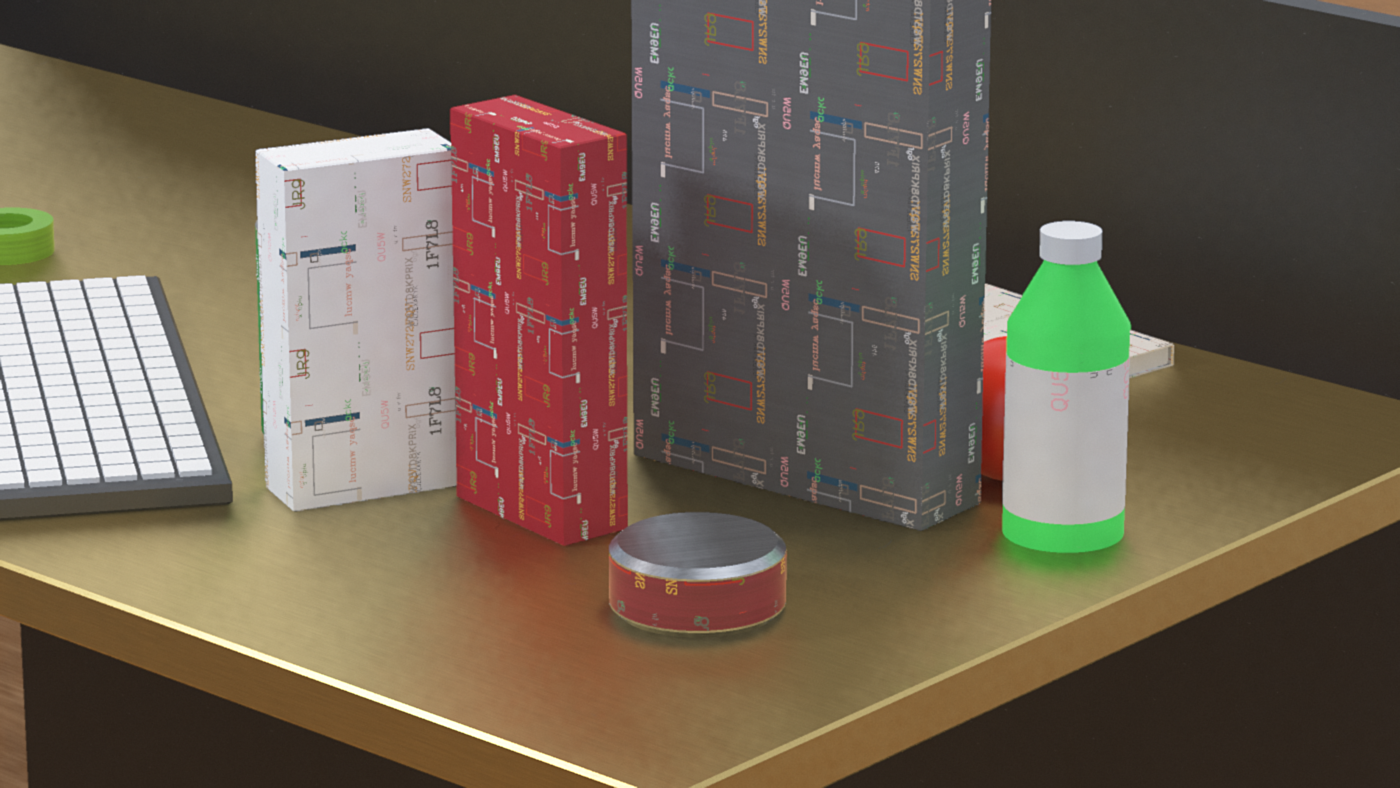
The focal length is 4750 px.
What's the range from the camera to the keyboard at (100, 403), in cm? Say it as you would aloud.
two hundred fifty-two centimetres
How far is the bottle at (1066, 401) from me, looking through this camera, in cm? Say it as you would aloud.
two hundred thirty-three centimetres
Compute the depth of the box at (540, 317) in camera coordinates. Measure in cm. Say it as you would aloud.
two hundred thirty-four centimetres
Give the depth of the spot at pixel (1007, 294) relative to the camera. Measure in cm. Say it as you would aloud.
two hundred seventy-two centimetres
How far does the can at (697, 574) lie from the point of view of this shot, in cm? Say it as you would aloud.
two hundred twenty-four centimetres
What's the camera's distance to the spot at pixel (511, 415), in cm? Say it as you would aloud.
two hundred thirty-eight centimetres
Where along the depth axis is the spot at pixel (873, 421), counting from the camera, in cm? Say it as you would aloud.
two hundred thirty-nine centimetres
